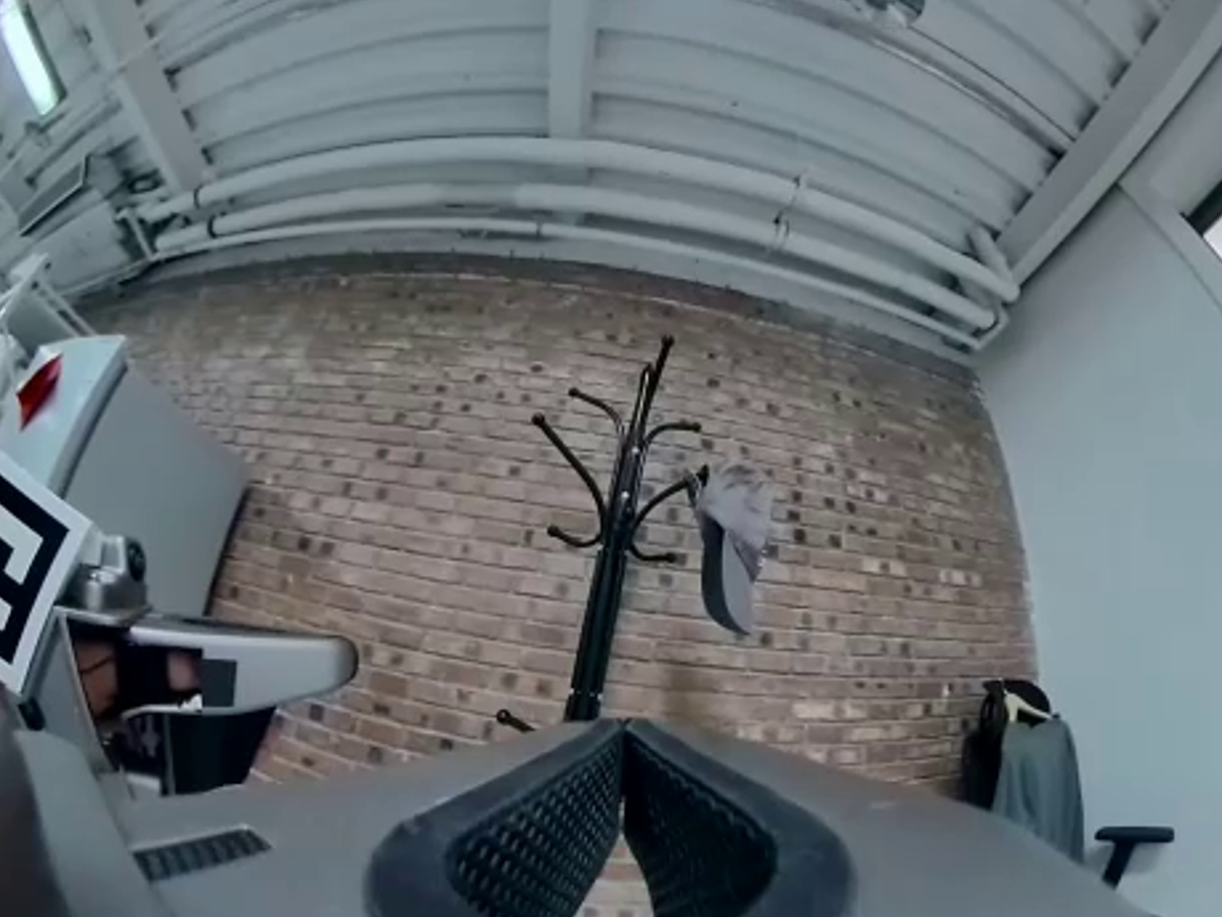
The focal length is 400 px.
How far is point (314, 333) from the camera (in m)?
1.155
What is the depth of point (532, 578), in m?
0.964
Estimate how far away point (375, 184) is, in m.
1.147
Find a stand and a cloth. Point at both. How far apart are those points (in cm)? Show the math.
Stand: at (617, 514), depth ≈ 70.5 cm
Cloth: at (737, 506), depth ≈ 55.7 cm
Difference in the image plane ≈ 17.3 cm
Depth difference = 70.5 - 55.7 = 14.8 cm
Total distance = sqrt(difference in the image plane^2 + depth difference^2) = sqrt(17.3^2 + 14.8^2) = 22.8 cm
